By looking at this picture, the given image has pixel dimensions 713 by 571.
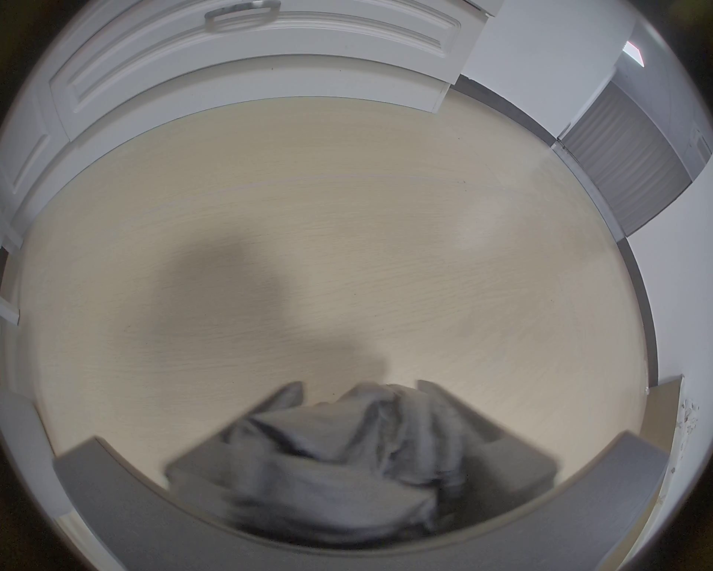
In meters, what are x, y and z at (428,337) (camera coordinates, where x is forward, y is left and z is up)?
(0.139, -0.055, -0.039)

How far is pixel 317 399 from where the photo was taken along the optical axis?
4.27 inches

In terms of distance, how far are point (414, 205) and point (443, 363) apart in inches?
6.18

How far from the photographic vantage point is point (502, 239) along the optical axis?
21.0 cm

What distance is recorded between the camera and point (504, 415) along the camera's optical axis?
0.12 meters

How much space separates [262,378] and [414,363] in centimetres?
10.3

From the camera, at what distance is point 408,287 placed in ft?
0.50

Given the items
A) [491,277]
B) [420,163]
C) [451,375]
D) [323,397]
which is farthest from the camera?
[420,163]

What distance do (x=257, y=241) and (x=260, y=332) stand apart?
71mm

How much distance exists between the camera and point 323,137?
212 mm

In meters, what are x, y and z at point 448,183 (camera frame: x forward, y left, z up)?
(0.227, -0.125, 0.138)

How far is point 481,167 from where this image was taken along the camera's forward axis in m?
0.28

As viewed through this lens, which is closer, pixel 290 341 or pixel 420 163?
pixel 290 341

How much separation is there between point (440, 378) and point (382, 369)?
1.88 inches

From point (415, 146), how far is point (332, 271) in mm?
258

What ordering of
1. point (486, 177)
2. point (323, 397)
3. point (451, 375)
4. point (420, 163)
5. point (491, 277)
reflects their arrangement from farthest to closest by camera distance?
point (486, 177)
point (420, 163)
point (491, 277)
point (451, 375)
point (323, 397)

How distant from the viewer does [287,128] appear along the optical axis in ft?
0.69

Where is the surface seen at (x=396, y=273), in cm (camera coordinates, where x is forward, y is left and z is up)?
(15.5, -3.2, 1.1)

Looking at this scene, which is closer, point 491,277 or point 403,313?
point 403,313

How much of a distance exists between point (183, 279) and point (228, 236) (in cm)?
4.9

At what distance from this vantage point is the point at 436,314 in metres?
0.15

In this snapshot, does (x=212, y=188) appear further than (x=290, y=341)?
Yes

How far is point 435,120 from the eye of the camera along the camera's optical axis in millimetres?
334
